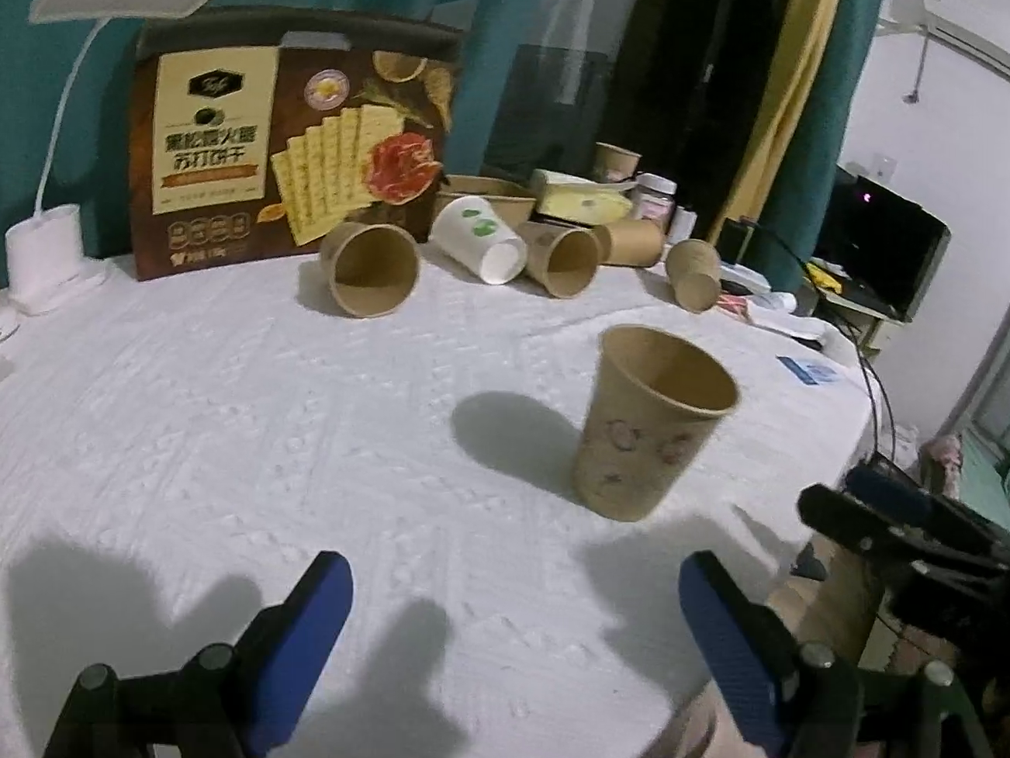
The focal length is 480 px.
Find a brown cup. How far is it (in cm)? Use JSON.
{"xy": [633, 407], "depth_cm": 19.9}
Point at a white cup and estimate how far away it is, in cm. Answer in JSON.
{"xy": [469, 233], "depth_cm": 42.9}
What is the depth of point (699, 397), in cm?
23.8
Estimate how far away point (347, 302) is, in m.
0.35
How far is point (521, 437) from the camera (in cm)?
28.2
